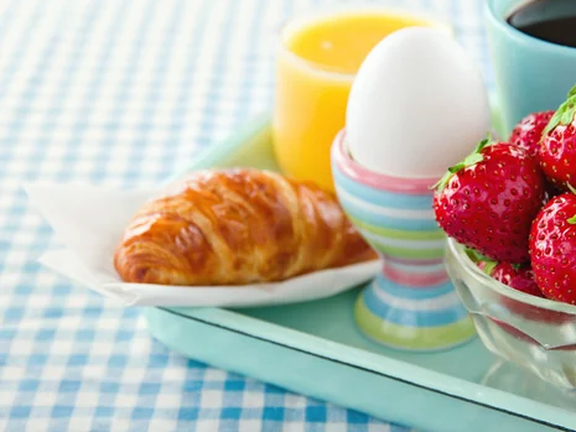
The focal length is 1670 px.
The camera sees the glass of orange juice at column 325, row 81 at a depth of 59 cm.
The camera sees the white paper napkin at column 105, row 228 at a depth of 57 cm.
The camera sees the croissant at column 238, row 232 at a depth of 55 cm.
The camera sees the striped egg cup at column 405, row 259 at a depth of 55 cm.
The camera sees the point at column 380, row 238 at a depth of 54 cm.
